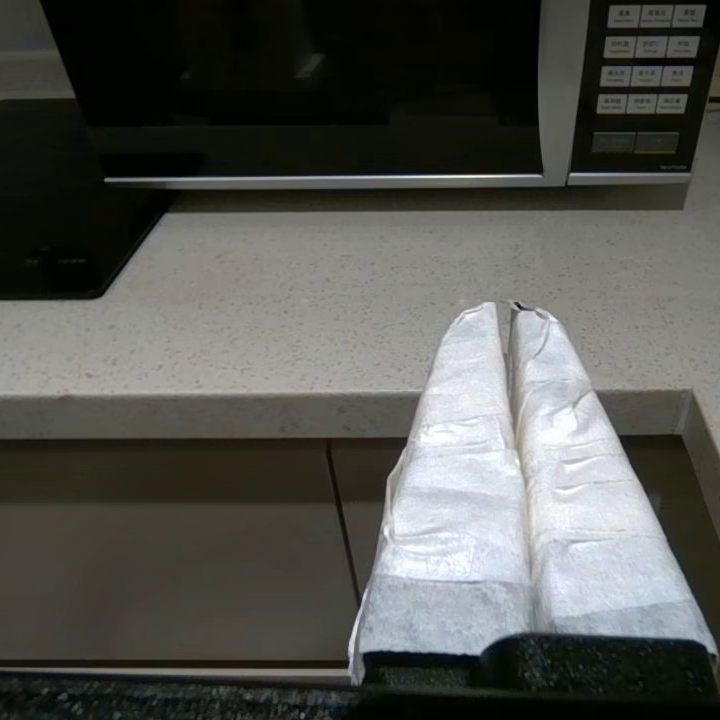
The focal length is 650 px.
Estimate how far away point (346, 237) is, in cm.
52.7
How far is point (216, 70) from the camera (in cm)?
48.1
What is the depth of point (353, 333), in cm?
42.9
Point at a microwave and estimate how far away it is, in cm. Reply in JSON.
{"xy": [358, 91], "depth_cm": 48.8}
